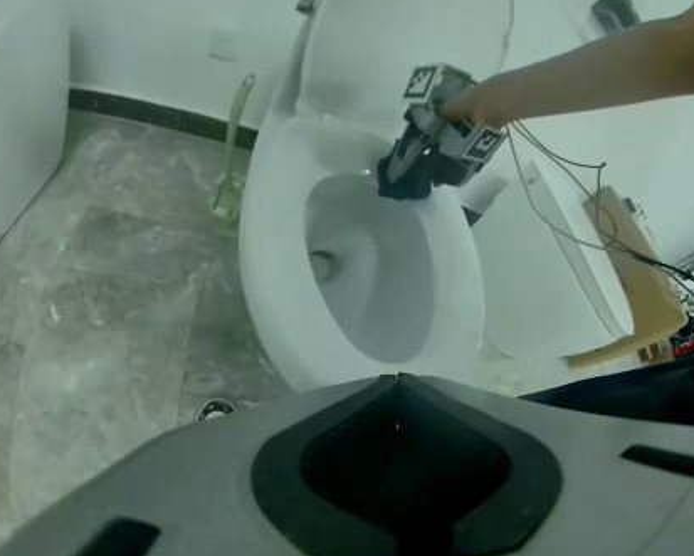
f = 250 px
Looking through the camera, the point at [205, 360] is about 21 inches away.
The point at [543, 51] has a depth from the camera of 18 inches.
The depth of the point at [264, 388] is 22 inches.
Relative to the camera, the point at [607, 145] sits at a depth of 27 inches.
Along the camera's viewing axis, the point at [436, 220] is 16 inches out.
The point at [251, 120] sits 30 inches from the camera.
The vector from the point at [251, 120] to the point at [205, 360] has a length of 29 inches.
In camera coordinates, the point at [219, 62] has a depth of 23 inches.
